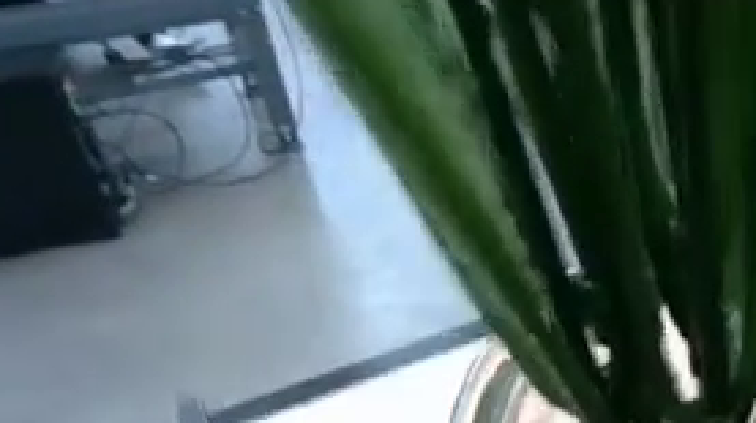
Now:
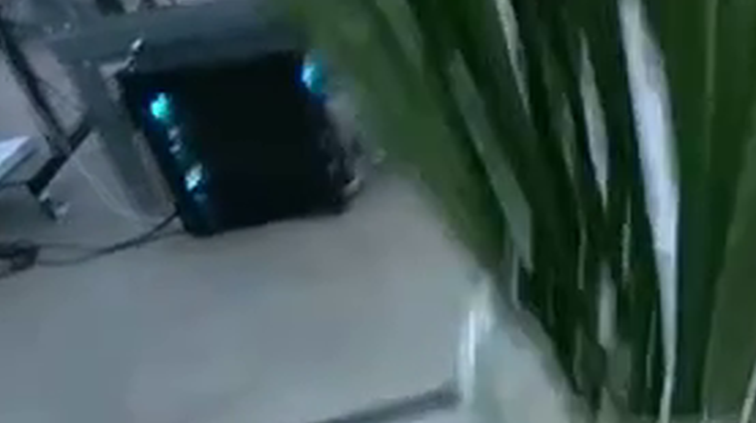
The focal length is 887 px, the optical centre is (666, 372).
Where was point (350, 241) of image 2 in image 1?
[129, 266]
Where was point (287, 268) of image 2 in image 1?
[61, 298]
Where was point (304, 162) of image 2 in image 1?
[73, 186]
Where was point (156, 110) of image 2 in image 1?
out of view
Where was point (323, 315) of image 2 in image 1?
[106, 342]
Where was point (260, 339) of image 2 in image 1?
[38, 370]
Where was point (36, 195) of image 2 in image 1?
out of view
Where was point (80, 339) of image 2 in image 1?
out of view
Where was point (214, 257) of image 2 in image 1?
out of view
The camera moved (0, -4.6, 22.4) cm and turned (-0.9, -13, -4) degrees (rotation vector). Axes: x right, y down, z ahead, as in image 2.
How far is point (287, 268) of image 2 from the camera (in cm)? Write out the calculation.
In image 1: (61, 298)
Lens distortion: too large to triangulate
Depth ≈ 233.1 cm
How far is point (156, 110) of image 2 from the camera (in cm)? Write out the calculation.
In image 1: out of view, so can't triangulate
Depth ≈ 226.7 cm
